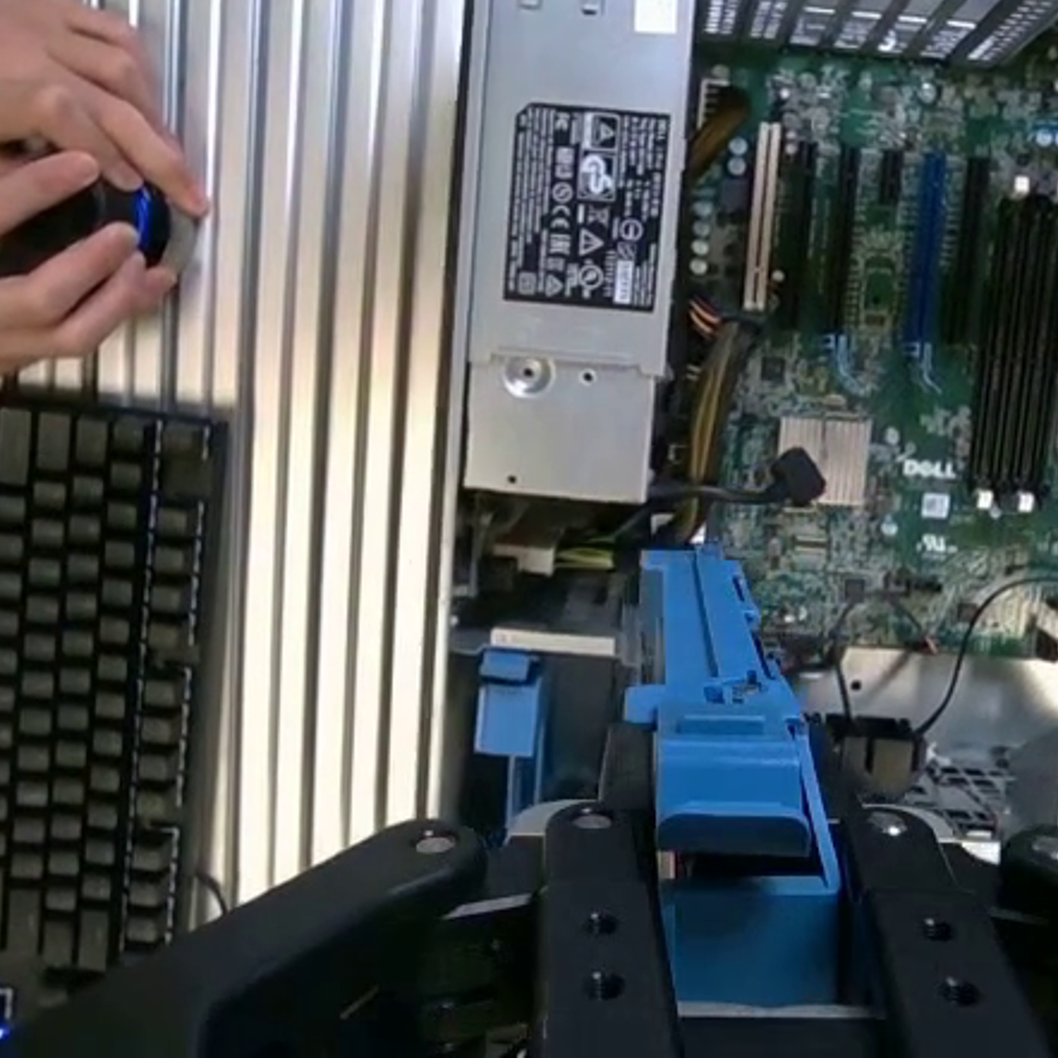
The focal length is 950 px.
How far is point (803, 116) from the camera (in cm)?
45.1
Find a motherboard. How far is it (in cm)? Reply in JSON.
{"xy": [1037, 286], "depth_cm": 45.9}
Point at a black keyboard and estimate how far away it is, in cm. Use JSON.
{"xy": [84, 518], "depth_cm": 45.6}
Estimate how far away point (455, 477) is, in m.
0.319
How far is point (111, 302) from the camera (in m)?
0.428
